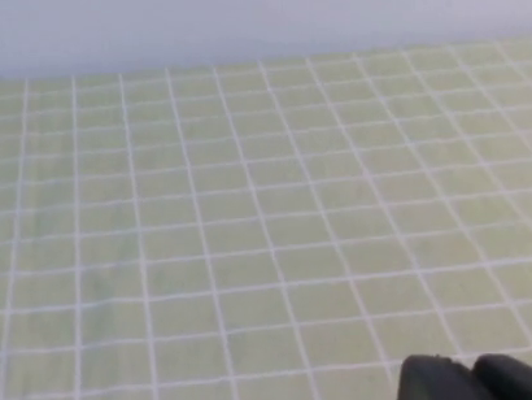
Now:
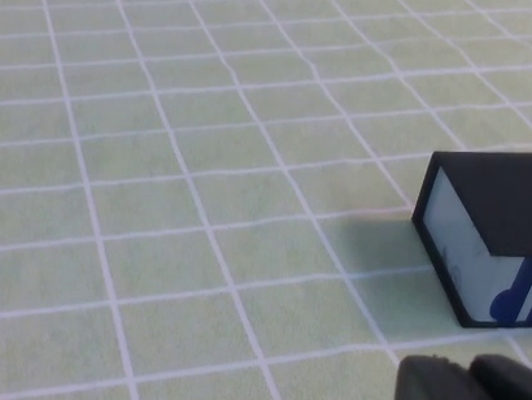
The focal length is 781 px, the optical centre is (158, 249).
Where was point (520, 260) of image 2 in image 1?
out of view
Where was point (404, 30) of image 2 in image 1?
[494, 215]
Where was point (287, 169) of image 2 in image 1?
[388, 365]
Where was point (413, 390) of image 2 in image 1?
on the gripper
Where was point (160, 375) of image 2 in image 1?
out of view
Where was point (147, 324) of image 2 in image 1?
out of view
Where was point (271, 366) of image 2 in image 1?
out of view
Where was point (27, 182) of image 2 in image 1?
[187, 375]
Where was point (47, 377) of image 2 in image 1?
out of view
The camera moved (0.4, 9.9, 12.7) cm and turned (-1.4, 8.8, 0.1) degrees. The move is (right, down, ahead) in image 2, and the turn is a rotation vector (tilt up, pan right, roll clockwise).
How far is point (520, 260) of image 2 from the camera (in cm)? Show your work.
Same point in image 1: out of view, so can't triangulate
Estimated depth ≈ 28.3 cm
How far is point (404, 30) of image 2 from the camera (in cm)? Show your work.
Same point in image 1: (494, 215)
Lens distortion: small
With the camera's turn undone = (494, 215) rotated by (1.4, -8.8, -0.1) degrees = (360, 198)
Shift in y = 198 − 30 = 168 px
Pixels from centre = 198 − 249 = -51 px
Depth = (focal length × move down − pixels from centre × move ahead) ÷ shift = (781 × 9.9 − (-51) × 12.7) ÷ 168 = (7731.9 − (-647.7)) ÷ 168 = 8379.6 ÷ 168 = 49.9 cm
